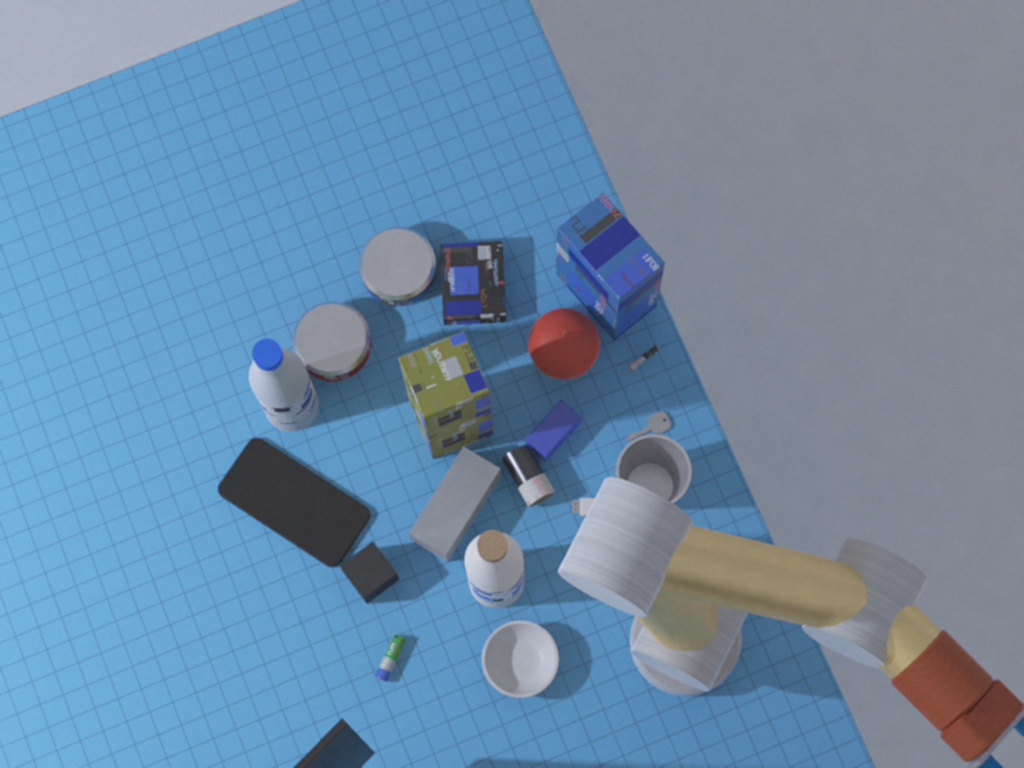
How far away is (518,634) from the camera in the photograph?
2369mm

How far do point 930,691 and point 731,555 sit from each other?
0.834 feet

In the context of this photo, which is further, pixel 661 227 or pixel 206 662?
pixel 661 227

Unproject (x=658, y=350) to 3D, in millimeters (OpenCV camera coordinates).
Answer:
(162, -37, 2445)

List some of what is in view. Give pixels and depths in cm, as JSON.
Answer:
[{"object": "box", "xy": [448, 394], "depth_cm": 223.2}, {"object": "block", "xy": [369, 572], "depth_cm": 235.2}]

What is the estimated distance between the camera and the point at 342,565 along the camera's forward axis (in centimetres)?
235.4

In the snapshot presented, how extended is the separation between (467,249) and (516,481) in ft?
0.880

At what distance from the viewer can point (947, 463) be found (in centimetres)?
317.3

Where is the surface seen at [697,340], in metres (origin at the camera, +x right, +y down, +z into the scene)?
(0.271, -0.064, 3.221)

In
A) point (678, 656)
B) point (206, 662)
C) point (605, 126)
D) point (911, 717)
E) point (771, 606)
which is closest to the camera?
point (771, 606)

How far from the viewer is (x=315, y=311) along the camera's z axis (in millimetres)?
2432

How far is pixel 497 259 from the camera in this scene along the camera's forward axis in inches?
96.55

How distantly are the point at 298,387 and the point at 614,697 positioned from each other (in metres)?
0.474

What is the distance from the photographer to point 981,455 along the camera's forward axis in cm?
317.5

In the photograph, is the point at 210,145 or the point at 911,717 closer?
the point at 210,145

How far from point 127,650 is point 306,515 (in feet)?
0.789

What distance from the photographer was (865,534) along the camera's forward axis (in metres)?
3.150

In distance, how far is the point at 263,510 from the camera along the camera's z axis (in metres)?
2.406
